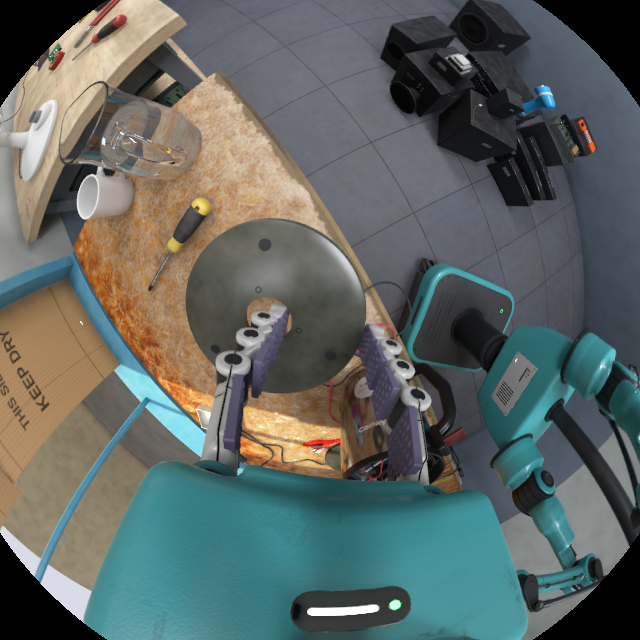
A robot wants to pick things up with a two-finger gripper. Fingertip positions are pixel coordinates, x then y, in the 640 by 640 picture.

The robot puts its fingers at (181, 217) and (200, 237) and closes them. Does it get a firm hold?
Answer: Yes

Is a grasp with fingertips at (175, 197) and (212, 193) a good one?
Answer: No

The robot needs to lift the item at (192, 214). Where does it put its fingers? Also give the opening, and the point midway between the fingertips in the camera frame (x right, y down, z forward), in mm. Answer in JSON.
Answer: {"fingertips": [[174, 226], [210, 227]], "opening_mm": 74, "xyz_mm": [-210, -152, 319]}

